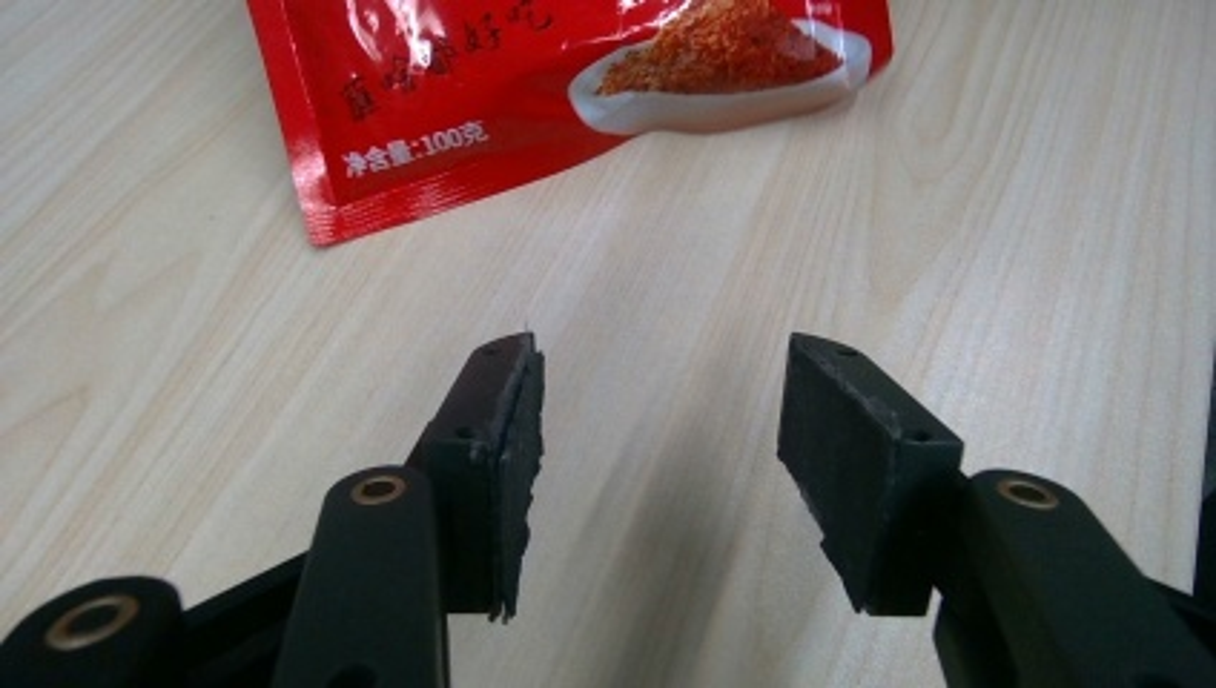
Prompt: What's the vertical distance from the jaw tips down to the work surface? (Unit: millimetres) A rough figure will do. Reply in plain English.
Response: I'd estimate 28 mm.

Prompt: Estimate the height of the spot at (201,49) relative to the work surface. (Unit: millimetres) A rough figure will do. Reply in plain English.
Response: It's 0 mm up.

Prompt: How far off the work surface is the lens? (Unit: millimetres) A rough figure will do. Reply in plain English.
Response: The camera is at 136 mm.

